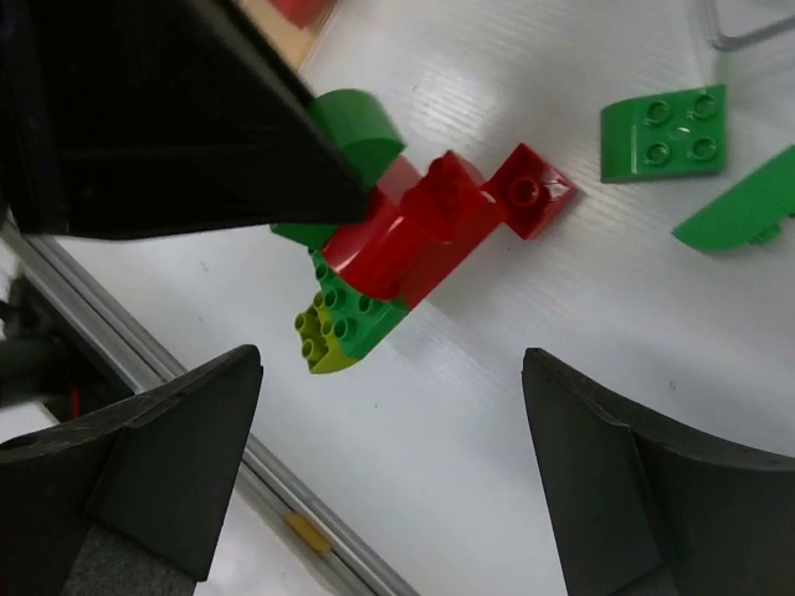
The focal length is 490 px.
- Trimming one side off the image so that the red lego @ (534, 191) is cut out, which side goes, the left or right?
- Right.
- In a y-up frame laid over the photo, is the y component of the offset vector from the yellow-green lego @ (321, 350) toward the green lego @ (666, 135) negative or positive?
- Positive.
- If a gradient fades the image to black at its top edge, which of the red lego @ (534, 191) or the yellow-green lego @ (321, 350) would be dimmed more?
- The red lego.
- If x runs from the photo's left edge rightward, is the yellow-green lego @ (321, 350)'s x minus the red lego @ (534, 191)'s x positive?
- No.
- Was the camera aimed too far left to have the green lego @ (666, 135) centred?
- Yes.
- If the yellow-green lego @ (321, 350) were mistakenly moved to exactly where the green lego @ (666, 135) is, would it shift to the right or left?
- Right.
